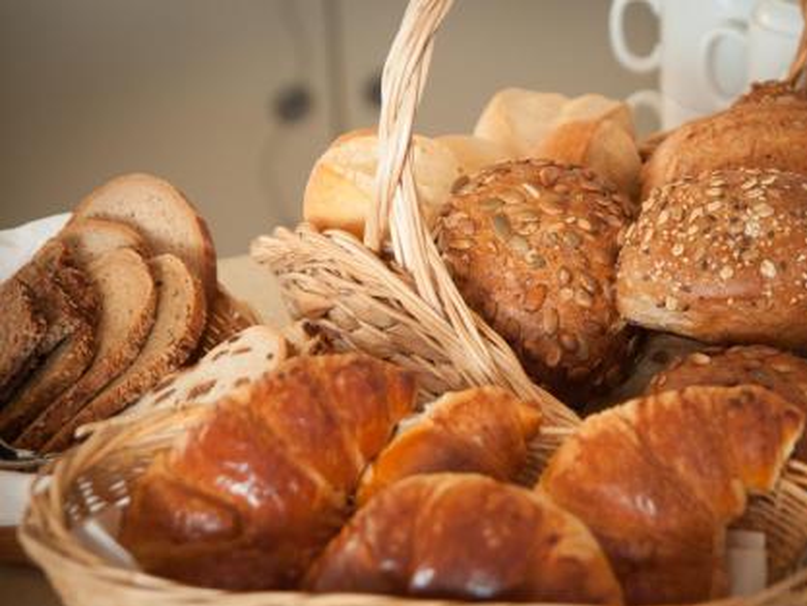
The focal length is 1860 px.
The distance between the lens and the seeded bread roll at (744,260) is 70 cm.
Relative to the camera, the white bread roll at (357,181) sits at a depth of 79 cm.
Between pixel (20,241) and pixel (407,527), the one lying at greater depth is pixel (20,241).
The distance of pixel (407,527) from the white bread roll at (357,181) is about 26 cm.
The scene depth at the slice of rye bread at (111,337) is 79 cm.
Pixel (122,231) sits 84 cm from the camera.
Along the camera's viewing axis, pixel (418,514) is 55 cm out.
